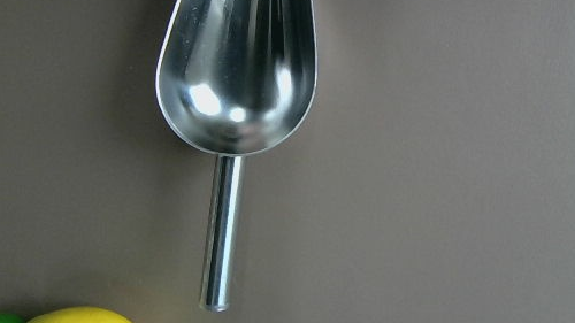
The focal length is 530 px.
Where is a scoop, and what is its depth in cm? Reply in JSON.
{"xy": [236, 71], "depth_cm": 35.0}
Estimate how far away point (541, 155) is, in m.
0.371
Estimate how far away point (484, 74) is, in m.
0.365
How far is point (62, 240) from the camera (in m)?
0.377
